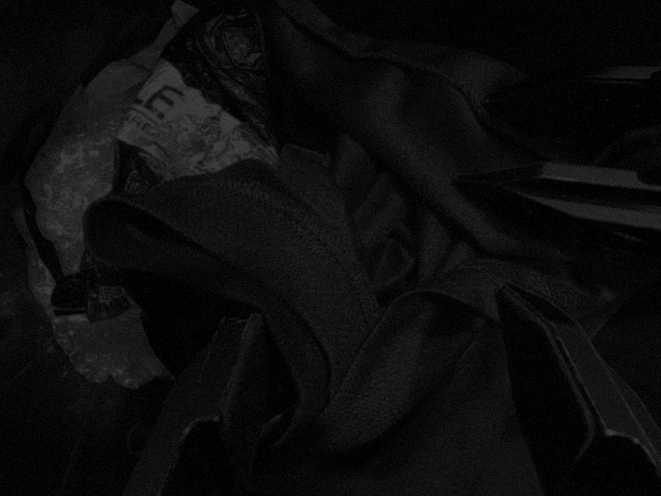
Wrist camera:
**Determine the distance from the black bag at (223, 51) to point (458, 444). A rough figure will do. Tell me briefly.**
Roughly 0.19 meters in a straight line.

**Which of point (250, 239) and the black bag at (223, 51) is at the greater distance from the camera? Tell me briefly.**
I think the black bag at (223, 51).

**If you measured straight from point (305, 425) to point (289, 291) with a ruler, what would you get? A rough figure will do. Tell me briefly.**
Somewhere around 0.03 meters.

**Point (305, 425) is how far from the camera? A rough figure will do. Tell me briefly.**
It's roughly 0.10 meters from the lens.

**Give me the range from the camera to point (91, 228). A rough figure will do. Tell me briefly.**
Roughly 0.11 meters from the viewpoint.

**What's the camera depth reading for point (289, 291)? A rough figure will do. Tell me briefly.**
About 0.10 meters.

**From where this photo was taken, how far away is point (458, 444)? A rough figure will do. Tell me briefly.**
The camera is 0.14 meters from point (458, 444).

